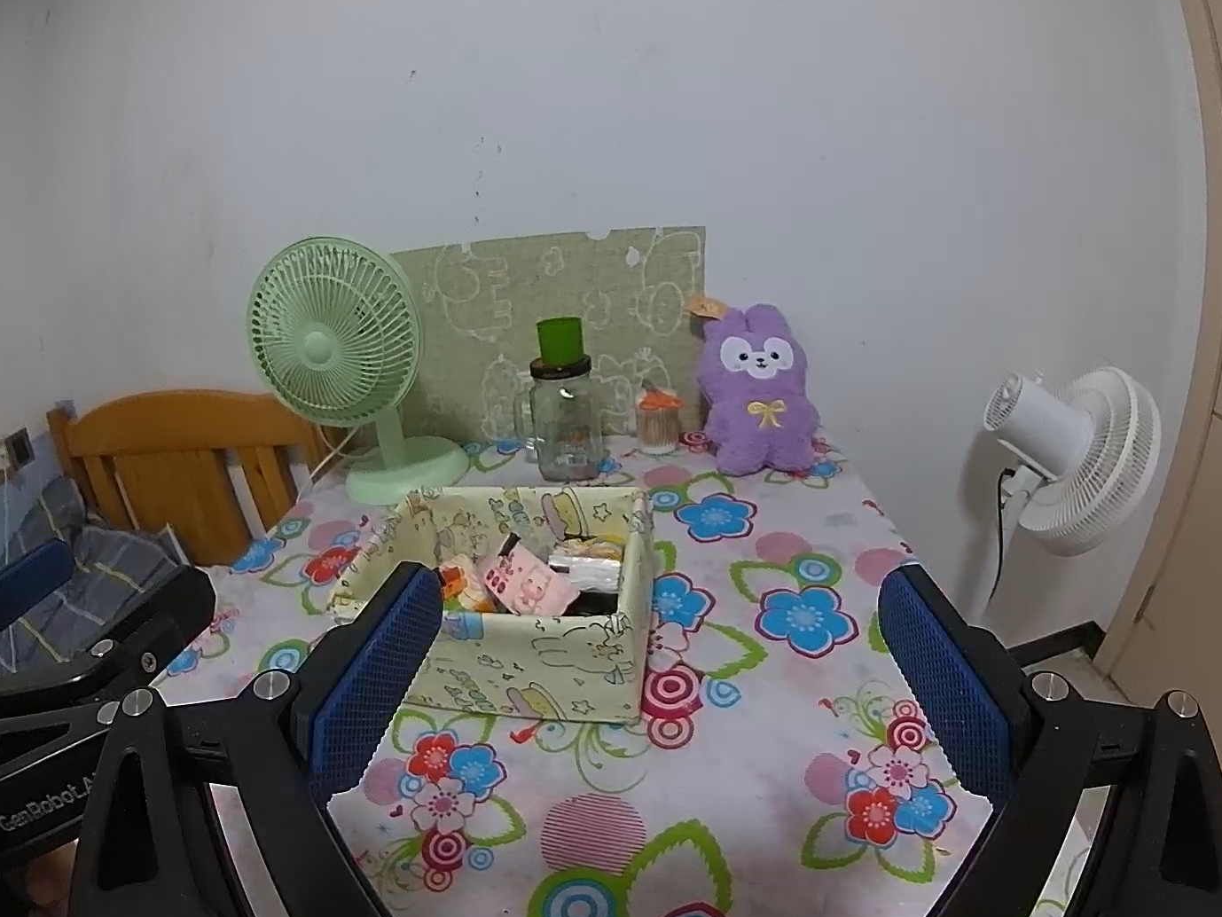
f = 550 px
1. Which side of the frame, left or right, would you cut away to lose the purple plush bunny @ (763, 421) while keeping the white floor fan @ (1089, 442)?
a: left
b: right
a: left
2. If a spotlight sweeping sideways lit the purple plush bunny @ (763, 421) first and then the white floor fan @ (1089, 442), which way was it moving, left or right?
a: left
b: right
b: right
